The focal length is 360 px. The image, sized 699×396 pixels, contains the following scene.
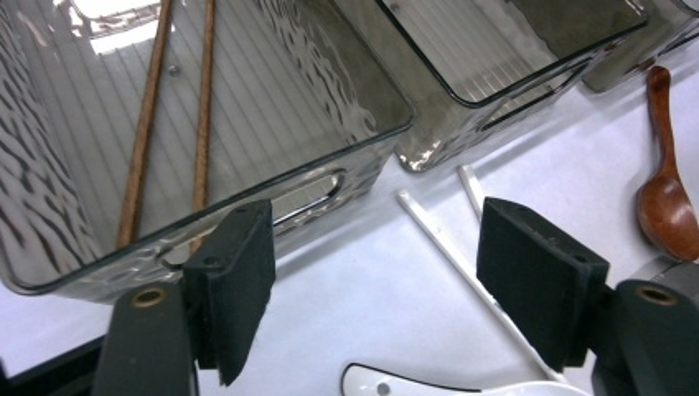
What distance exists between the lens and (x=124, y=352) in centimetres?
5.3

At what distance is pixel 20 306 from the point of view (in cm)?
16.8

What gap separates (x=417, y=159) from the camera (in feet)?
0.709

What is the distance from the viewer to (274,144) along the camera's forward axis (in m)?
0.220

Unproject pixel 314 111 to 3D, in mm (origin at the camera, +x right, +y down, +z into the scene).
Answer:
(-23, -57, 234)

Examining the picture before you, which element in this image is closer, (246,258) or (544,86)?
(246,258)

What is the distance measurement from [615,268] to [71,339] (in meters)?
0.312

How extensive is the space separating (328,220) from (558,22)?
0.219 m

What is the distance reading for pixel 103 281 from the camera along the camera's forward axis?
0.124 m

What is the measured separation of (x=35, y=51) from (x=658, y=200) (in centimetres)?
41.1

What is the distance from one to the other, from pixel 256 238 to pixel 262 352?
119mm

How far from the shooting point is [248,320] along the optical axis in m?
0.080

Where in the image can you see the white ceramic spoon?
(388, 388)

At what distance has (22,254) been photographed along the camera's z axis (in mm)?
119

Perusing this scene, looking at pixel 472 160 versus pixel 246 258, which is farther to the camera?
pixel 472 160

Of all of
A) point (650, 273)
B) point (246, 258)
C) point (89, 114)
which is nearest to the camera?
point (246, 258)

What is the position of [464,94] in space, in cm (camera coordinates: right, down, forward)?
(8.5, -7.7, 26.3)

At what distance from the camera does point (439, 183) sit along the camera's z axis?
233 mm
